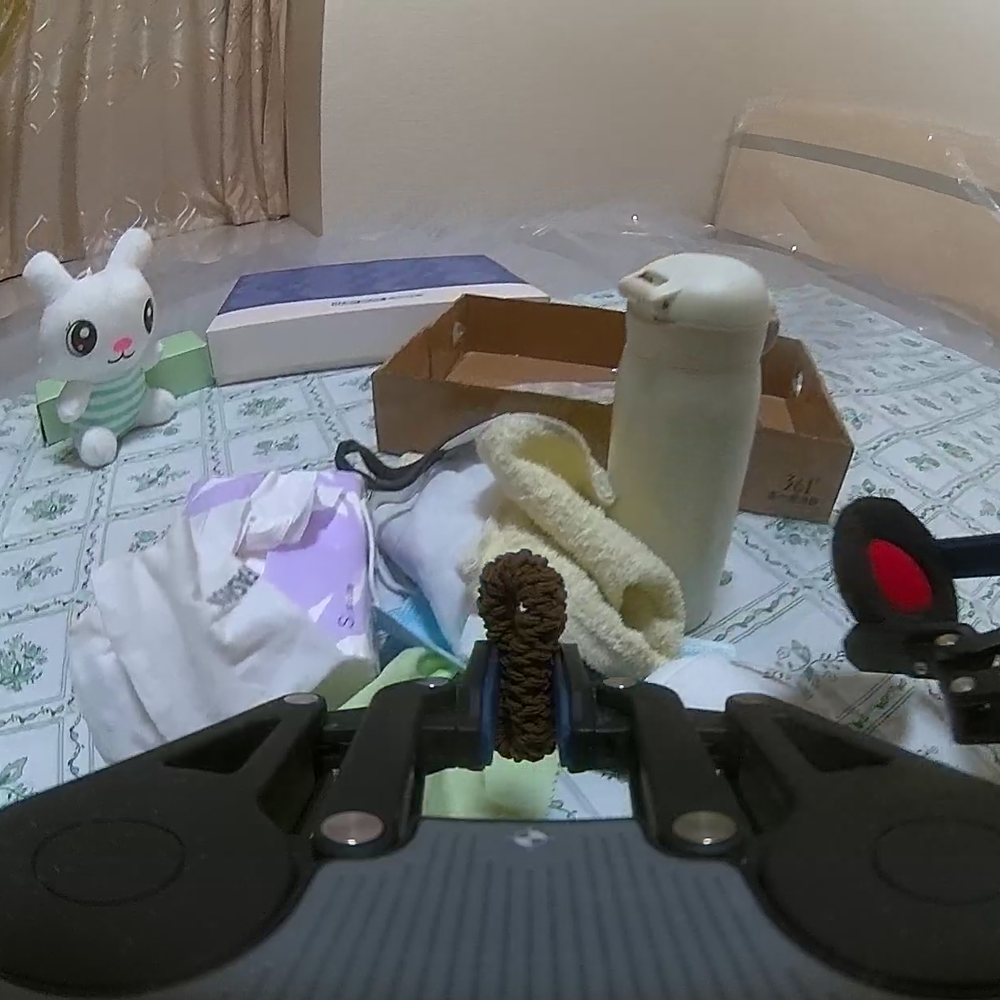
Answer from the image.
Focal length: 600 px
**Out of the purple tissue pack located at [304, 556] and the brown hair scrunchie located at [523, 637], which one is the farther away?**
I think the purple tissue pack.

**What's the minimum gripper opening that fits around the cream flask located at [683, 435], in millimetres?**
I'd say 64 millimetres.

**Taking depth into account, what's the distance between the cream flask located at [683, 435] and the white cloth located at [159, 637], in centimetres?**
Somewhere around 21.1 centimetres.

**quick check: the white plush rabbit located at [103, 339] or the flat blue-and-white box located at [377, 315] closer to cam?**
The nearer one is the white plush rabbit.

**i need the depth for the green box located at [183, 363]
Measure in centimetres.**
I'd estimate 50.7 centimetres.

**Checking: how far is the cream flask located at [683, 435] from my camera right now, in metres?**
About 0.242 metres.

